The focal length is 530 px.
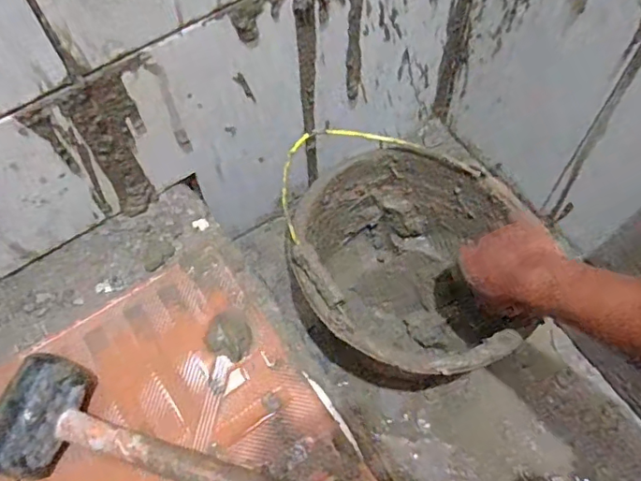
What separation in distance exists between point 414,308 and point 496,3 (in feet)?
1.312

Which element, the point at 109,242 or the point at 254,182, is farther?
the point at 254,182

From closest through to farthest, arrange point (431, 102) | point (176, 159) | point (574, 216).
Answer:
point (176, 159) → point (574, 216) → point (431, 102)

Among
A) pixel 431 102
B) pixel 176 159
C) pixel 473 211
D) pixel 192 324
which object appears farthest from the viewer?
pixel 431 102

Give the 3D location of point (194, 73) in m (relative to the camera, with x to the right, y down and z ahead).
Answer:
(-0.129, -0.170, 0.541)

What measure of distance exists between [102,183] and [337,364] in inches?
14.83

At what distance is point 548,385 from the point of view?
70.1 cm

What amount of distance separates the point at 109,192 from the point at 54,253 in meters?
0.100

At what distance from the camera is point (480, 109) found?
0.814m

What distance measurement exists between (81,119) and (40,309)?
221 millimetres

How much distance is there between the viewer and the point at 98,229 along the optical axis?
0.618 meters

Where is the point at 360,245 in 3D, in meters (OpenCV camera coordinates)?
(0.055, 0.007, 0.743)

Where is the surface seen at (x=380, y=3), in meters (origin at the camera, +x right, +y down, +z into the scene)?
(0.071, -0.281, 0.637)

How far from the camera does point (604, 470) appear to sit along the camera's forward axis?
64.8 cm

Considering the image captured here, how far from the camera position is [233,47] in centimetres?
54.9

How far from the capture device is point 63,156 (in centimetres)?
51.7

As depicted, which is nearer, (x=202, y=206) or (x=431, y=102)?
(x=202, y=206)

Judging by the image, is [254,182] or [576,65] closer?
[576,65]

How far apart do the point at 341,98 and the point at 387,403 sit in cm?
40.8

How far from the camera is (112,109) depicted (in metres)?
0.511

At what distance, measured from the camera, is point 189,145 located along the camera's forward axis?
1.995 ft

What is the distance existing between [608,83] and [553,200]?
8.38 inches

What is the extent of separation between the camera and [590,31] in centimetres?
58.9
